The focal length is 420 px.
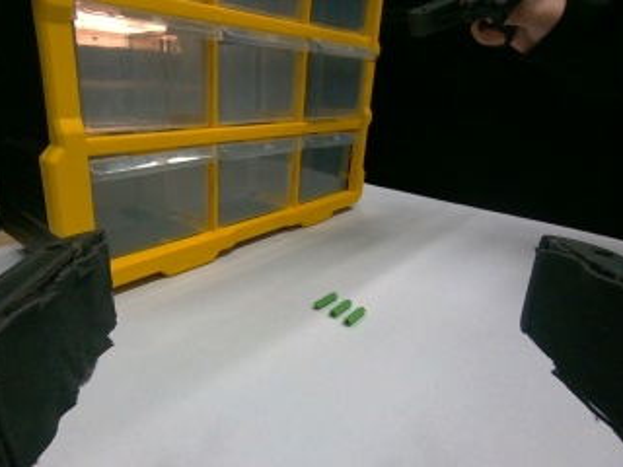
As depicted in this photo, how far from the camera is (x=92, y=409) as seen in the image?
21.0cm

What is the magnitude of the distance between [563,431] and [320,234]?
0.969 ft

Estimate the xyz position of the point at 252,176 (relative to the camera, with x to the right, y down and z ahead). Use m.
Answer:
(-0.061, -0.058, 0.425)

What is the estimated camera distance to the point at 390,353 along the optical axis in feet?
0.94

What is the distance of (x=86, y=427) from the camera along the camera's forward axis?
199mm

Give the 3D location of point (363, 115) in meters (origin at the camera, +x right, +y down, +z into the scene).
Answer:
(0.065, -0.152, 0.553)

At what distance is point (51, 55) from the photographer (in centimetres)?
23.9

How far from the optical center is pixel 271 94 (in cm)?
41.5

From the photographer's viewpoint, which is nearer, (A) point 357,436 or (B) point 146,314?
(A) point 357,436

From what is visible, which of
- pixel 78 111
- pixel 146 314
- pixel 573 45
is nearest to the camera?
pixel 78 111

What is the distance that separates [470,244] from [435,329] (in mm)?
205

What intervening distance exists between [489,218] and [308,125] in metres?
0.29

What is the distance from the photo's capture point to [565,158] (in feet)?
3.38

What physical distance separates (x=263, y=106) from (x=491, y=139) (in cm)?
85.5

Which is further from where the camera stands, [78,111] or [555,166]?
[555,166]

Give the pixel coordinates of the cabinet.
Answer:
(207, 137)

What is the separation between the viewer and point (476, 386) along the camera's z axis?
263mm

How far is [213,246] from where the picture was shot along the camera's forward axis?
0.39m
